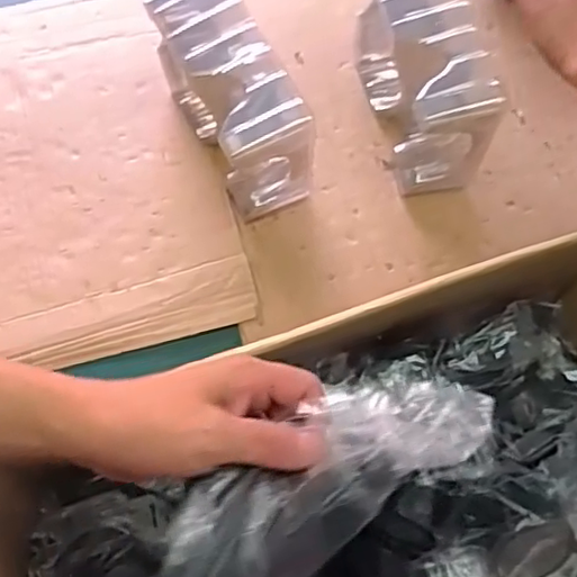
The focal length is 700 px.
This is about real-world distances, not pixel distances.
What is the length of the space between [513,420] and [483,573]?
11.1 cm

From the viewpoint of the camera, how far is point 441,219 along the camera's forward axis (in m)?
0.652

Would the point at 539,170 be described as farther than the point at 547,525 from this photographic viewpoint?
Yes

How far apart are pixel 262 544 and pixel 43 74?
1.739ft

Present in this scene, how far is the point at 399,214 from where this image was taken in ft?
2.143

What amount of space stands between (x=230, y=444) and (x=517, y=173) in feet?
1.511

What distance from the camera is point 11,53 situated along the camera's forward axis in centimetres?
66.9

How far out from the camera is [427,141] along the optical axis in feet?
2.030

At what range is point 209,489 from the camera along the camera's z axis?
1.067 feet

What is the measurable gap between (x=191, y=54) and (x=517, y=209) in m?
0.327

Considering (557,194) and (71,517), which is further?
(557,194)

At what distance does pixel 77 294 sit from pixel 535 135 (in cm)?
44.8

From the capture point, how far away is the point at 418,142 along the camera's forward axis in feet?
2.042

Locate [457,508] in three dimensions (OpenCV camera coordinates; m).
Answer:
(0.119, 0.156, 0.502)

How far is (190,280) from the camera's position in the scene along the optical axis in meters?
0.610

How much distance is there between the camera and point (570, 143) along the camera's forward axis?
2.208 ft

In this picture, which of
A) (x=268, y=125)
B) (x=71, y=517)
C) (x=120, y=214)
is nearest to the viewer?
(x=71, y=517)

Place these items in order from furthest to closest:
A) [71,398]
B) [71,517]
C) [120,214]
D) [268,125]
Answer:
[120,214] → [268,125] → [71,517] → [71,398]

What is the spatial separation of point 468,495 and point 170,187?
1.190 feet

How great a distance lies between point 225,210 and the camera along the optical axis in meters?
0.633

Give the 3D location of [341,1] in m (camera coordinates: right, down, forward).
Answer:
(0.054, -0.296, 0.729)

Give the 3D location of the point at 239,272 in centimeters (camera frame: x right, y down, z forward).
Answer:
(-4.4, -1.4, 61.8)

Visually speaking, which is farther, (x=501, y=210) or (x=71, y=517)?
(x=501, y=210)
